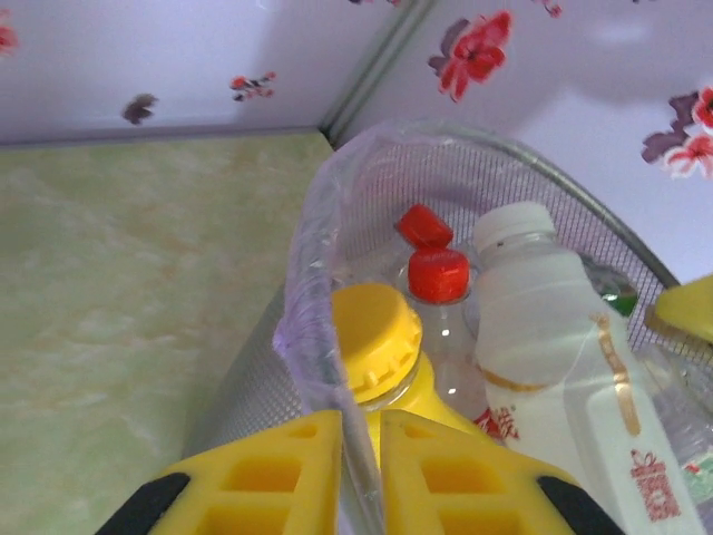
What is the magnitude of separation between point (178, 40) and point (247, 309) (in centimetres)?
27.0

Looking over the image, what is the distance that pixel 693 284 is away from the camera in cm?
22.6

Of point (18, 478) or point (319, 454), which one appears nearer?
point (319, 454)

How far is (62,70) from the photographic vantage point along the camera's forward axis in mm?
378

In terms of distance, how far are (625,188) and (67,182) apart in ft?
1.884

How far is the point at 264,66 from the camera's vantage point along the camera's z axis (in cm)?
51.8

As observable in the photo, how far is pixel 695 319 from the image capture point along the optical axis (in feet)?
0.722

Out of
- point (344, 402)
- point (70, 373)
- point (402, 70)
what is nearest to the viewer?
point (344, 402)

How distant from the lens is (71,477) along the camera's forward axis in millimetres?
286

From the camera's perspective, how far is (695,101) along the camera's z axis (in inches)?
17.00

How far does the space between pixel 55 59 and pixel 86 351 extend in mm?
247

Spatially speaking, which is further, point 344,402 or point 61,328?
point 61,328

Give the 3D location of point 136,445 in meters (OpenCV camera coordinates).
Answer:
(-0.160, 0.130, 0.316)

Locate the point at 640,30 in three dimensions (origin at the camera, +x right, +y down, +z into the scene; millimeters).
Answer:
(290, -242, 444)

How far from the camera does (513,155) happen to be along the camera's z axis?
25.0 cm

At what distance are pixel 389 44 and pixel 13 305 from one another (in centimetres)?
52.7

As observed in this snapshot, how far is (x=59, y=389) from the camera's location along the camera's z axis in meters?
0.308

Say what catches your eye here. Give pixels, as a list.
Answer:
- yellow cap (374, 340)
- thin wall (361, 419)
